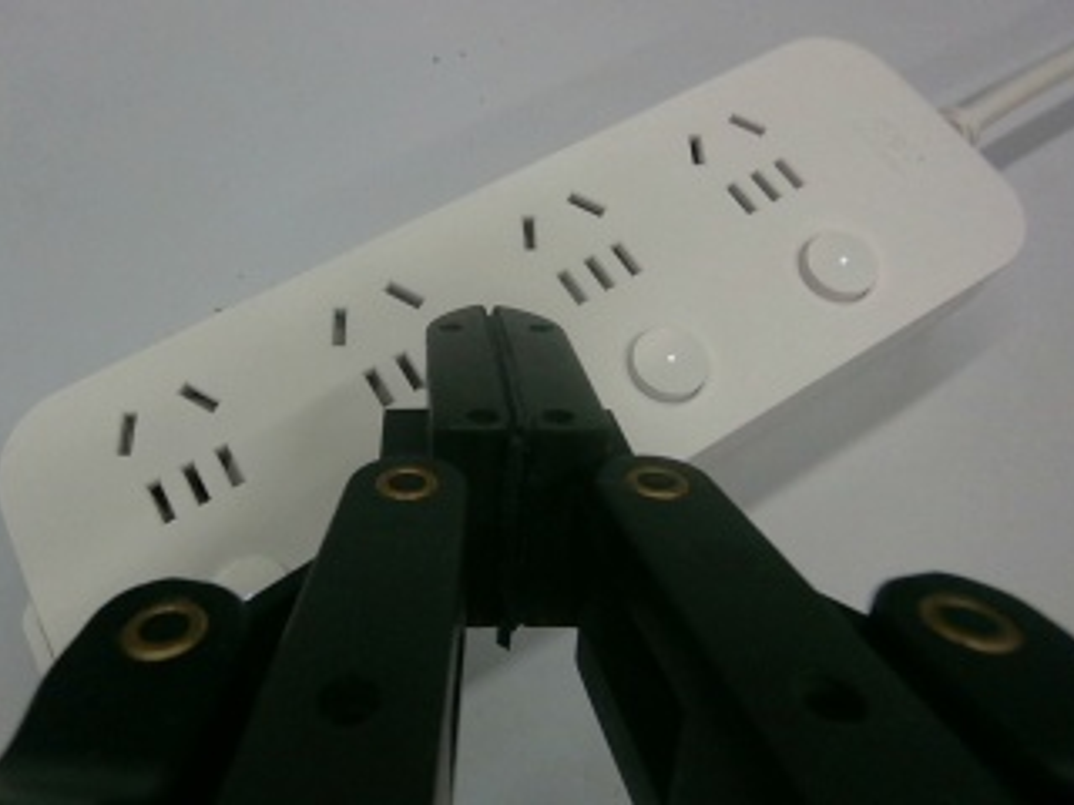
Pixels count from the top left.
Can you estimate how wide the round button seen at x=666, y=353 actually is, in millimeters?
It's about 14 mm across.
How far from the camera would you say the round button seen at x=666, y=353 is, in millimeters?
It's 134 mm away.
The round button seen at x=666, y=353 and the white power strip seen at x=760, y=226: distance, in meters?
Around 0.037 m.
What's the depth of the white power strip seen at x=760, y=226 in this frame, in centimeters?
It's about 14.6 cm away.
